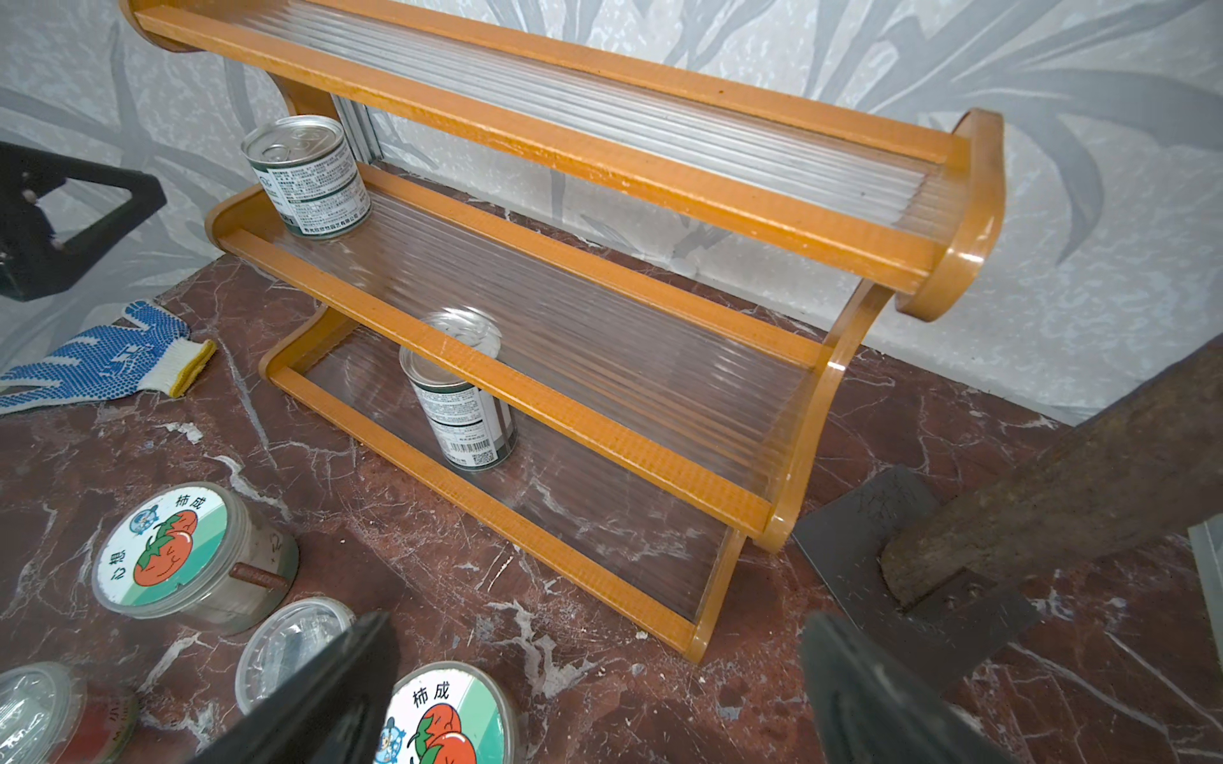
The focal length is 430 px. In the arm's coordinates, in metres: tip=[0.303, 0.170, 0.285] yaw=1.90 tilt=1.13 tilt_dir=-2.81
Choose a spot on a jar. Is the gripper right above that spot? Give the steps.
Jar: pixel (197, 563)
Where the gripper would land: (598, 713)
Error right in the image ~ -0.268 m
Error up in the image ~ 0.068 m
Image right, in the arm's axes = (cos(yaw), sin(yaw)) = (cos(1.90), sin(1.90)) = (-0.323, 0.946)
Image up, in the arm's axes = (-sin(yaw), cos(yaw)) = (-0.946, -0.323)
Move = error right * image right + error up * image up = -0.268 * (-0.323, 0.946) + 0.068 * (-0.946, -0.323) = (0.022, -0.275) m
Goal = tip + move = (0.303, 0.170) + (0.022, -0.275) = (0.325, -0.105) m
Length of the move = sqrt(0.022**2 + (-0.275)**2) = 0.276 m
Lined up (within 0.02 m)? 0.276 >= 0.02, so no
